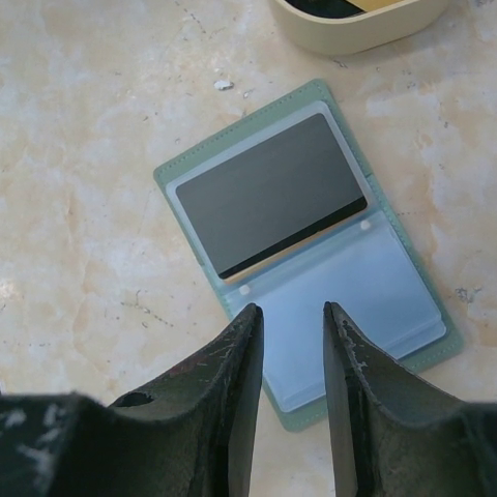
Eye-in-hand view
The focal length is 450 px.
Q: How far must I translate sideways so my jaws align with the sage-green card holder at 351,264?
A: About 3 centimeters to the right.
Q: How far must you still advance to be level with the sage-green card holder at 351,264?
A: 6 centimeters along the approach axis.
